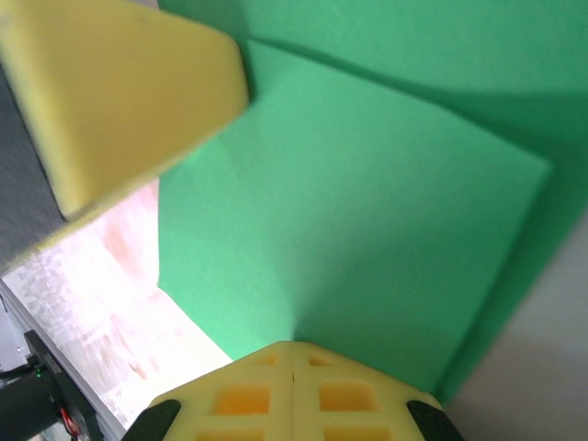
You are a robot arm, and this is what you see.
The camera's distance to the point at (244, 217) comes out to 0.089 m.
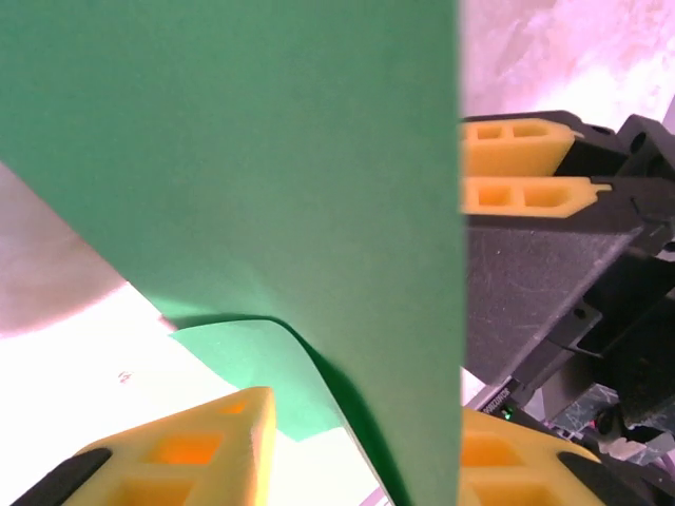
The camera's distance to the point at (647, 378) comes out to 0.086 m.
